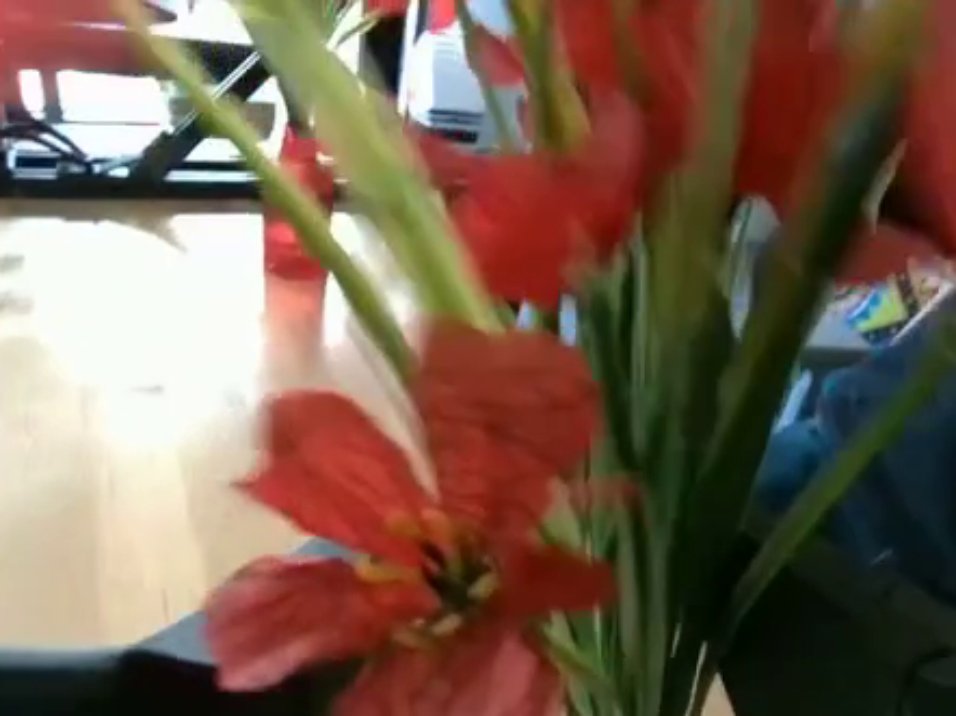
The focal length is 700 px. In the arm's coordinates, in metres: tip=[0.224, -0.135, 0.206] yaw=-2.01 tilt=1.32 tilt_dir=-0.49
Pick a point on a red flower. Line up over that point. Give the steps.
Red flower: pixel (429, 608)
Spot straight below the gripper: (559, 517)
Offset right in the image ≈ -0.020 m
Offset up in the image ≈ -0.029 m
Image right, in the arm's axes = (cos(yaw), sin(yaw)) = (cos(-2.01), sin(-2.01)) = (-0.425, -0.905)
Image up, in the arm's axes = (-sin(yaw), cos(yaw)) = (0.905, -0.425)
Move = offset right · image right + offset up · image up = -0.020 · (-0.425, -0.905) + (-0.029) · (0.905, -0.425) = (-0.018, 0.030) m
New position = tip + move = (0.224, -0.135) + (-0.018, 0.030) = (0.206, -0.105) m
Distance to move = √((-0.018)² + 0.030²) = 0.035 m
Lined up before moving (within 0.02 m)? 0.035 ≥ 0.02, so no
